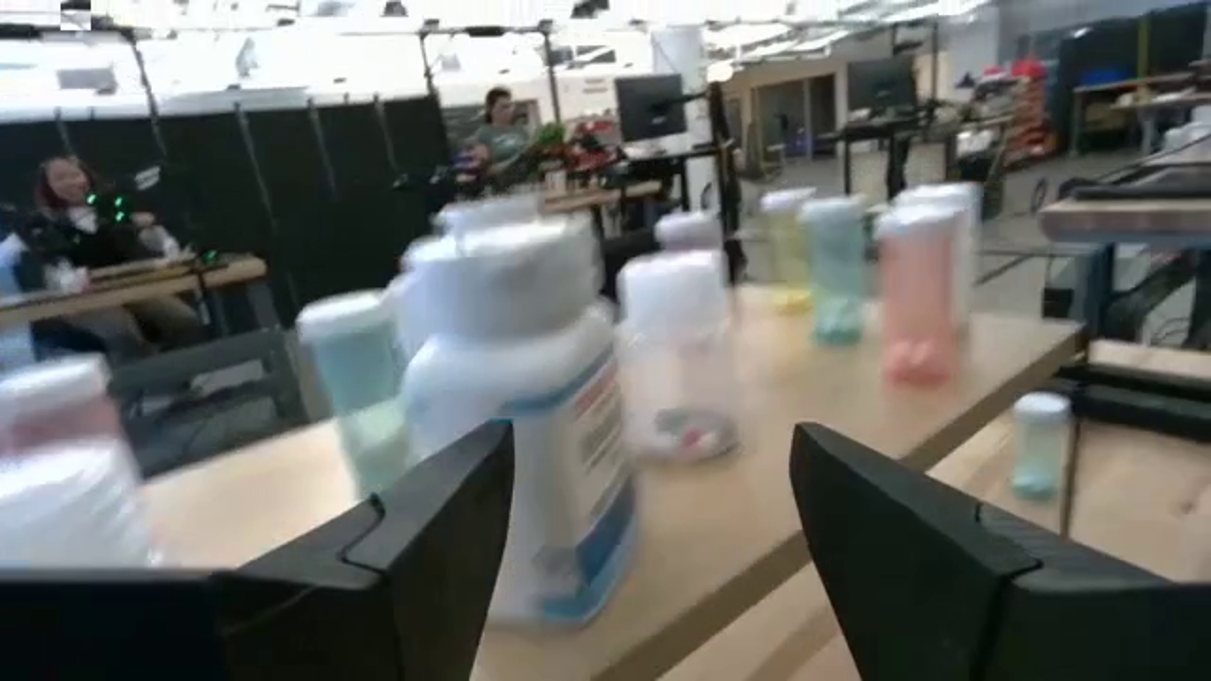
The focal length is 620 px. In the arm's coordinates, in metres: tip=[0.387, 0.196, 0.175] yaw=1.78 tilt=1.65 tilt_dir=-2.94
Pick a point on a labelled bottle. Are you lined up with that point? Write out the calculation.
Labelled bottle: at (540, 436)
Going straight down, the gripper lands at: (688, 650)
Error right in the picture ≈ -0.023 m
Error up in the picture ≈ 0.008 m
Picture right, in the arm's axes = (cos(yaw), sin(yaw)) = (cos(1.78), sin(1.78)) = (-0.208, 0.978)
Picture up, in the arm's axes = (-sin(yaw), cos(yaw)) = (-0.978, -0.208)
Move = error right · picture right + error up · picture up = -0.023 · (-0.208, 0.978) + 0.008 · (-0.978, -0.208) = (-0.003, -0.024) m
New position = tip + move = (0.387, 0.196) + (-0.003, -0.024) = (0.384, 0.172) m
Distance to move = √((-0.003)² + (-0.024)²) = 0.024 m
Lined up (within 0.02 m)? 0.024 ≥ 0.02, so no
